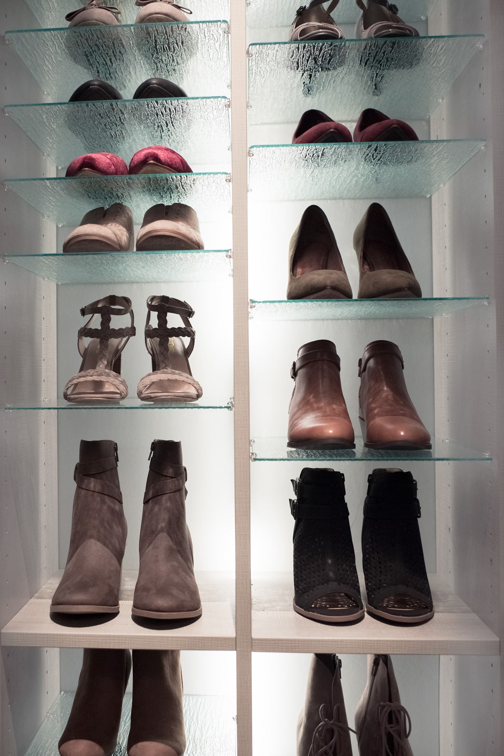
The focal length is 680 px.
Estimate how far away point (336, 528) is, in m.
0.885
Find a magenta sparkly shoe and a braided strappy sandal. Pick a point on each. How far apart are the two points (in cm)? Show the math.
Magenta sparkly shoe: pixel (97, 165), depth: about 89.1 cm
Braided strappy sandal: pixel (101, 353), depth: about 94.6 cm
Difference in the image plane: about 24.3 cm
Depth difference = 94.6 - 89.1 = 5.5 cm
Distance = sqrt(difference in the image plane^2 + depth difference^2) = sqrt(24.3^2 + 5.5^2) = 24.9 cm
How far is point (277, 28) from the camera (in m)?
1.050
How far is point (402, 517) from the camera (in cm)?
89.1
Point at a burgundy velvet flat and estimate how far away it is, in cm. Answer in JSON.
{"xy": [382, 128], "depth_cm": 87.3}
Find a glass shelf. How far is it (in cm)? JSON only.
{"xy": [361, 452], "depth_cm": 87.1}
